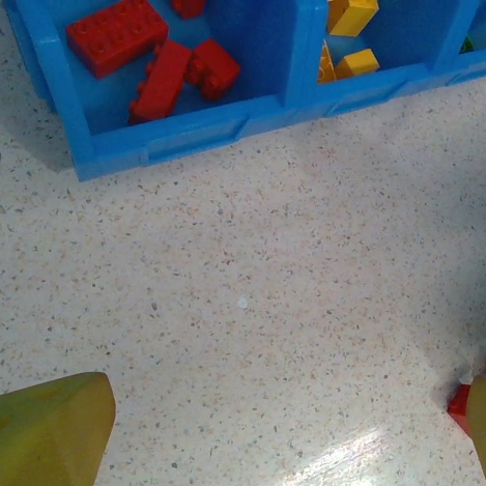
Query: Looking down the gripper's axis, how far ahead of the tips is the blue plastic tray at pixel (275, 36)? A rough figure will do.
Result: Around 224 millimeters.
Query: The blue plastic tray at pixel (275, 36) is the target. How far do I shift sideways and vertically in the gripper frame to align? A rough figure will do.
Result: Left: 10 millimeters / up: 77 millimeters.
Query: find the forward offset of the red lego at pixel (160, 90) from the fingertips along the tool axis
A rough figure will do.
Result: Around 227 millimeters.
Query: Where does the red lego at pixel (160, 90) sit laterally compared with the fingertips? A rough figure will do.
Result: Left: 90 millimeters.
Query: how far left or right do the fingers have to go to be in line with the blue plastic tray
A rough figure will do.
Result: Left: 10 millimeters.
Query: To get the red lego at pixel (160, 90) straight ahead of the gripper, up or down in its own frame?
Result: Up.
